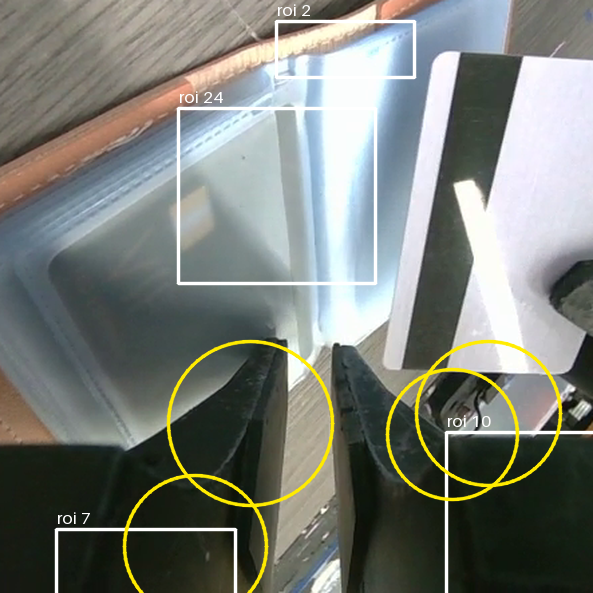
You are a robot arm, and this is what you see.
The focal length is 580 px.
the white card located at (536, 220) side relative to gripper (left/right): right
